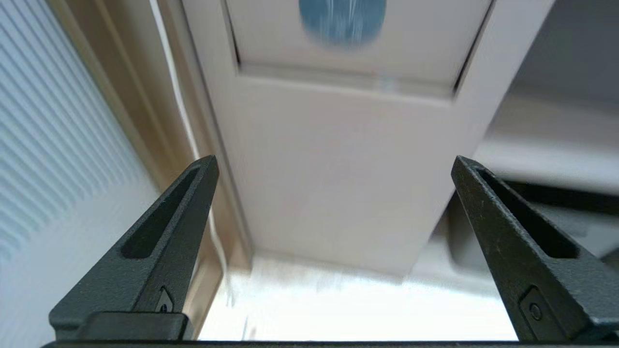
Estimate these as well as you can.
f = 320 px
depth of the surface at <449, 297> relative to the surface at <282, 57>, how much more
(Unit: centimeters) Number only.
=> 35.7
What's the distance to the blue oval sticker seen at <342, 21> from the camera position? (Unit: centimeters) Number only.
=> 37.3
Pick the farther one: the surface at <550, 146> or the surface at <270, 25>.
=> surface at <550, 146>
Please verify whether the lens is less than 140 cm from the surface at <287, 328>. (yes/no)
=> yes
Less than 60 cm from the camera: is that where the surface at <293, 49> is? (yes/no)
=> yes
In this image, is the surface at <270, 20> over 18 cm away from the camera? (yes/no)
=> yes
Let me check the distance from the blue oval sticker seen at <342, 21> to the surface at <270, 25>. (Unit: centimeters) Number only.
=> 9.1
